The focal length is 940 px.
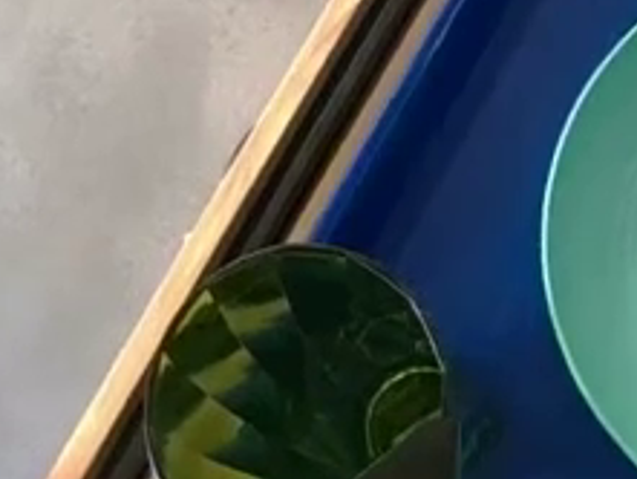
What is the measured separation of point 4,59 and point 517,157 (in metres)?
1.43

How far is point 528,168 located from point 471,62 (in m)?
0.06

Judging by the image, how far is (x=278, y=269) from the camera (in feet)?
0.93

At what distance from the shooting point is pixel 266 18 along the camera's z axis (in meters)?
1.55

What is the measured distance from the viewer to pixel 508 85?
0.44 metres

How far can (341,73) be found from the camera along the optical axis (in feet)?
1.51

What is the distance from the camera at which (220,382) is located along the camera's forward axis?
30.2 cm

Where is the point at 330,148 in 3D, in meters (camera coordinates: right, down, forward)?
(0.008, -0.043, 0.458)

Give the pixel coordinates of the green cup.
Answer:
[292,399]

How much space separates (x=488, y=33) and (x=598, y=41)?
5.3 centimetres

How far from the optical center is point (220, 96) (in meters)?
1.54

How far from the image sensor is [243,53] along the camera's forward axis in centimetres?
154.8

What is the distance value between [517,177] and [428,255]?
5.5 centimetres

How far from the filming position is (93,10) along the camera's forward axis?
1671mm

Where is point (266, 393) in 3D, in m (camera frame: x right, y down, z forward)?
(-0.016, 0.053, 0.325)
